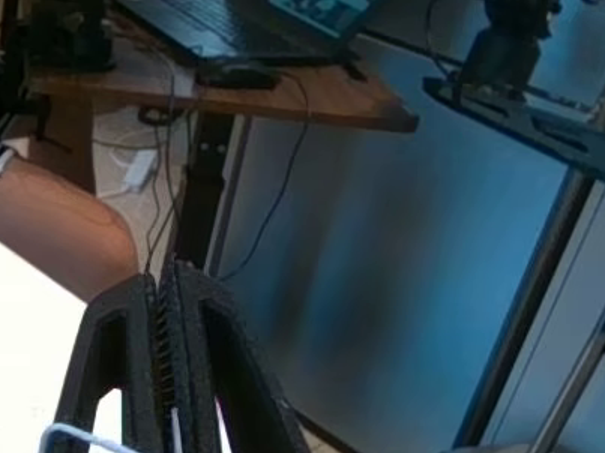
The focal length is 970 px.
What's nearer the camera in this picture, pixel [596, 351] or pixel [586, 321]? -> pixel [596, 351]
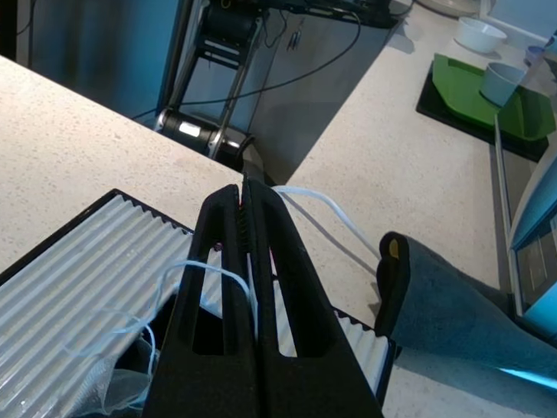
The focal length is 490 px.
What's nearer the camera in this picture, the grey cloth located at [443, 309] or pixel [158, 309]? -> pixel [158, 309]
